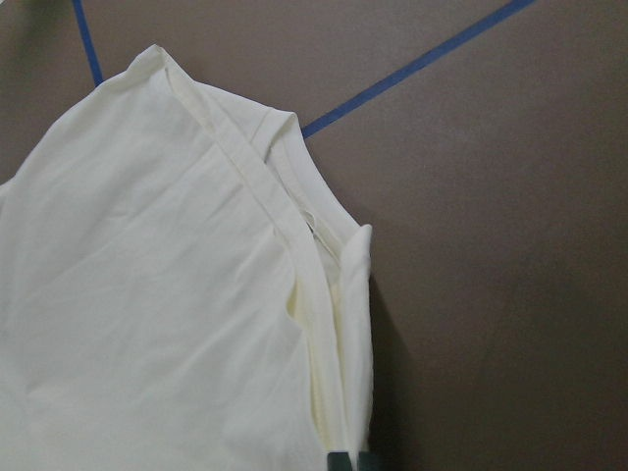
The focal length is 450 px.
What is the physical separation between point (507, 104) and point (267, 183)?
173 mm

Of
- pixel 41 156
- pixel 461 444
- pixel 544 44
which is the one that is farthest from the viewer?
pixel 41 156

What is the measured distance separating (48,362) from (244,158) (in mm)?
218

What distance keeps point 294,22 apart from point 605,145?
0.858ft

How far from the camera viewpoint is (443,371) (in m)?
0.27

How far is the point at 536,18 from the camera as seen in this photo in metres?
0.32

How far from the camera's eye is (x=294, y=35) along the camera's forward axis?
387 mm

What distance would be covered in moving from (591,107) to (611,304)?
0.13 m

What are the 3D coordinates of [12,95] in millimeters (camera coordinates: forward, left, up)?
(490, 329, 150)

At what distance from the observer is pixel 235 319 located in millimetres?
308

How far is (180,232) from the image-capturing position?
0.34 metres

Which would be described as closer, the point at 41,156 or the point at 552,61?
the point at 552,61

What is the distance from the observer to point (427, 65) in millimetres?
336

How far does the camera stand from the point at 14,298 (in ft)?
1.23

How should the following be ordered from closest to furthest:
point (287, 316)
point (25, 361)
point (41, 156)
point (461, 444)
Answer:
1. point (461, 444)
2. point (287, 316)
3. point (25, 361)
4. point (41, 156)

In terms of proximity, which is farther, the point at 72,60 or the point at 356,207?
the point at 72,60

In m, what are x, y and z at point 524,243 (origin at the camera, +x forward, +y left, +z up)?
(0.274, -0.127, -0.006)

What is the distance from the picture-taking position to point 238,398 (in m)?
0.29

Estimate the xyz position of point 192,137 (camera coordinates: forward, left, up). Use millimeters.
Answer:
(365, 98, 77)

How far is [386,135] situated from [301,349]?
0.16 m

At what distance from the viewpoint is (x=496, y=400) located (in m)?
0.25

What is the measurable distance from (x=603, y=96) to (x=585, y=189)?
6.6 centimetres
